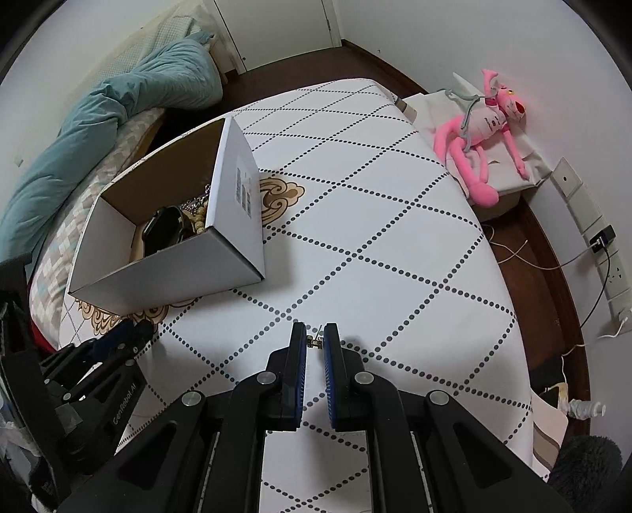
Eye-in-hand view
Q: The pink plush toy at (486, 130) — depth?
[A] 311 mm
[B] 612 mm
[C] 436 mm
A: C
Q: How much further from the lens than the spot at (229, 166) is the spot at (379, 109)?
[A] 143 mm
[B] 385 mm
[C] 87 mm
[D] 235 mm
A: C
Q: For this image, determine the depth of the small gold earring at (315, 342).
[A] 284 mm
[B] 145 mm
A: B
Q: Any idea how far the pink plush toy at (486, 130) is from the small gold earring at (315, 342)?
[A] 328 mm
[B] 162 mm
[C] 665 mm
[D] 1349 mm
A: C
Q: how far the spot at (120, 367) from the spot at (233, 113)
[A] 228 mm
[B] 353 mm
A: B
Q: Find the distance between the spot at (112, 279) and the camera.
[A] 200 mm
[B] 127 mm
A: B
Q: Say how far the spot at (379, 109) is from the spot at (229, 166).
[A] 35 mm
[B] 62 mm
[C] 110 mm
[D] 194 mm
A: D
